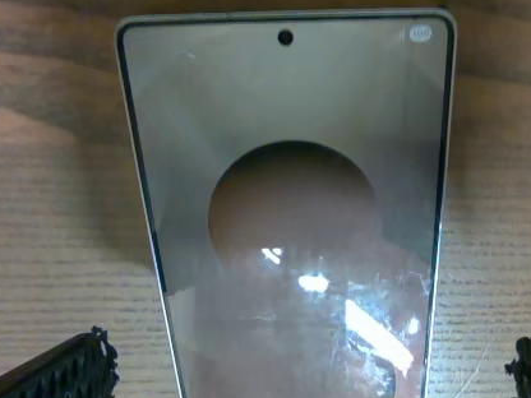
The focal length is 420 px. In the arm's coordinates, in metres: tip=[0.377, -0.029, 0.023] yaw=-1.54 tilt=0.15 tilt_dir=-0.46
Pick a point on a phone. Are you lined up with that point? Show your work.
Phone: pixel (287, 103)
Going straight down, the gripper lands at: (312, 308)
Error right in the image ≈ -0.006 m
Error up in the image ≈ 0.056 m
Image right, in the arm's axes = (cos(yaw), sin(yaw)) = (cos(-1.54), sin(-1.54)) = (0.031, -1.000)
Image up, in the arm's axes = (-sin(yaw), cos(yaw)) = (1.000, 0.031)
Move = error right · image right + error up · image up = -0.006 · (0.031, -1.000) + 0.056 · (1.000, 0.031) = (0.056, 0.008) m
New position = tip + move = (0.377, -0.029) + (0.056, 0.008) = (0.433, -0.021) m
Distance to move = √(0.056² + 0.008²) = 0.057 m
Lined up (within 0.02 m)? 0.057 ≥ 0.02, so no
